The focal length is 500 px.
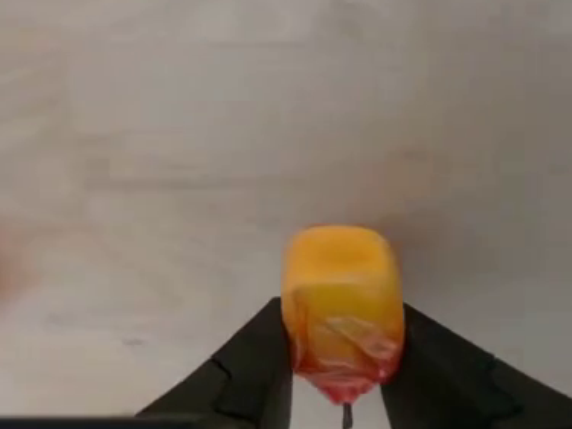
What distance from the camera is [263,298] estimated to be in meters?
0.129

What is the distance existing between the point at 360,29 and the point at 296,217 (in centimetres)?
4.4

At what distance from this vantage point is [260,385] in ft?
0.211

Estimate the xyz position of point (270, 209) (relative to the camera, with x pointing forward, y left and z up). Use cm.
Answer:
(12.0, 0.4, 0.1)

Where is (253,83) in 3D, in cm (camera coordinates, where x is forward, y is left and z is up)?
(11.1, 0.7, 2.9)

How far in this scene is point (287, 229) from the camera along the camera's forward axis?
0.120 metres

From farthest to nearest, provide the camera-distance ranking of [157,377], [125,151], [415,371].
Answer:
[157,377], [125,151], [415,371]

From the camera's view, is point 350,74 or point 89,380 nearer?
point 350,74

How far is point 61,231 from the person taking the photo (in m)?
0.143

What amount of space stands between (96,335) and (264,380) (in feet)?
0.343

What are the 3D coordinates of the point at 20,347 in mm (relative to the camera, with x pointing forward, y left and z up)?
(166, 91, -46)

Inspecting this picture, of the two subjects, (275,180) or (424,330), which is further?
(275,180)

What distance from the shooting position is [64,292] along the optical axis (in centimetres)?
15.1

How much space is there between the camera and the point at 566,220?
0.100m

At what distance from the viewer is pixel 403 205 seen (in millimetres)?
110

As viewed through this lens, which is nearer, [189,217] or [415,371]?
[415,371]

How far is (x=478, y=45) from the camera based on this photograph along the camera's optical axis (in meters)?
0.095

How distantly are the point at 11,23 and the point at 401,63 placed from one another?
0.098m

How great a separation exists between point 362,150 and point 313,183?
1.4cm

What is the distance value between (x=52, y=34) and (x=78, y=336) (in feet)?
0.297

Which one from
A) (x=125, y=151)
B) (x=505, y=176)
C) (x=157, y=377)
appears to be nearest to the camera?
(x=505, y=176)

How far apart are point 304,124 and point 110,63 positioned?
0.167 feet

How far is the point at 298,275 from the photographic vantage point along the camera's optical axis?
0.088m
